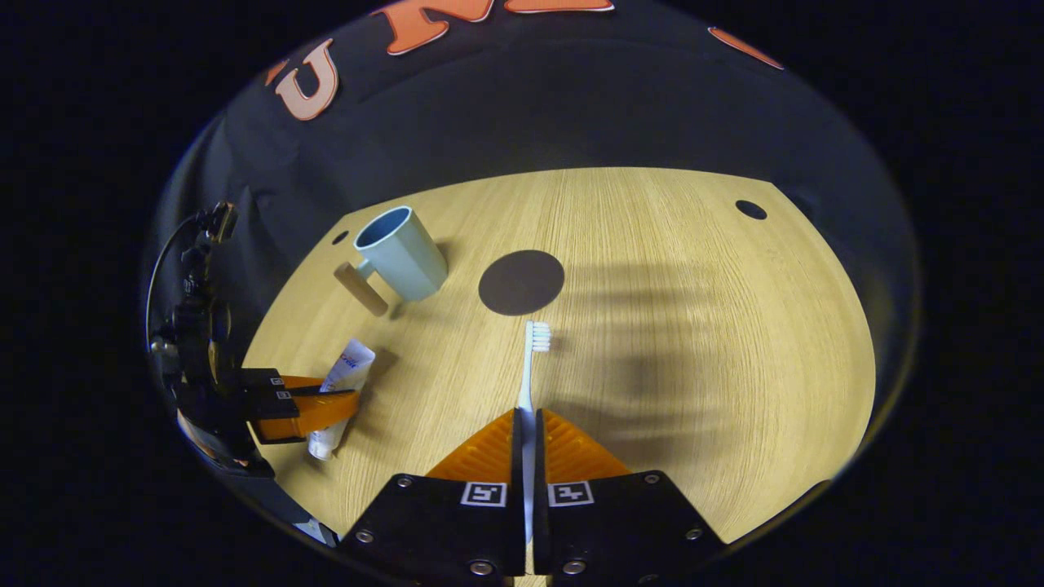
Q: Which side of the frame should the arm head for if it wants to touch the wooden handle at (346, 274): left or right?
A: left
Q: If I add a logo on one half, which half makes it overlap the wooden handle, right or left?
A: left
